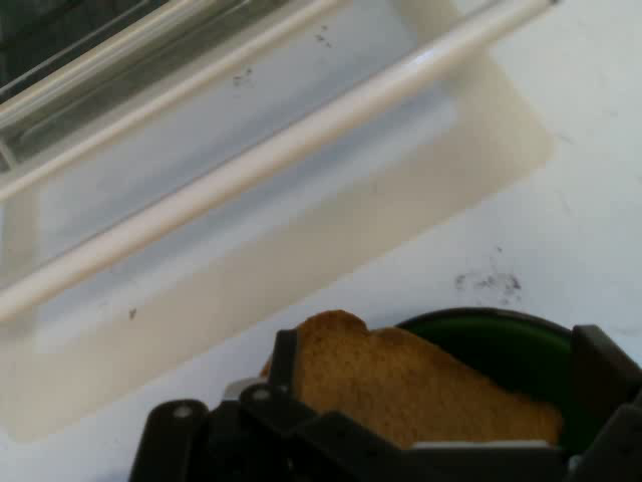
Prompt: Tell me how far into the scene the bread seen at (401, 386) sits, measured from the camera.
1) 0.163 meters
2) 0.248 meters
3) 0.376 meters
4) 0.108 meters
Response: 2) 0.248 meters

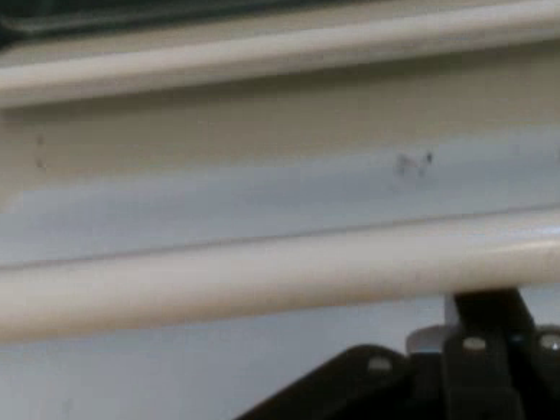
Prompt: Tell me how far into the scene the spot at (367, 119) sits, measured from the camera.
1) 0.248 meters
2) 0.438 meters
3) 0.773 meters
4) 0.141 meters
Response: 2) 0.438 meters

